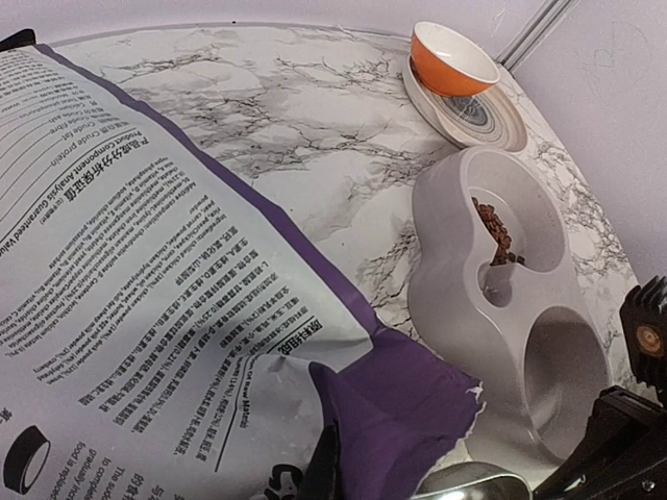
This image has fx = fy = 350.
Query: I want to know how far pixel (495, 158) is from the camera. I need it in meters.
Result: It's 0.307 meters away.
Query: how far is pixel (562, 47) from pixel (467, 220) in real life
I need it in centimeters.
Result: Around 55.6 centimeters, point to point.
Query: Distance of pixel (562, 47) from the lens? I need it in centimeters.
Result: 49.5 centimeters, roughly.
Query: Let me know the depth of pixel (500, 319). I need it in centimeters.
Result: Roughly 21.5 centimeters.
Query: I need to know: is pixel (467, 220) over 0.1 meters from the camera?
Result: yes
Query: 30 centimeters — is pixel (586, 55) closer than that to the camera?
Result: no
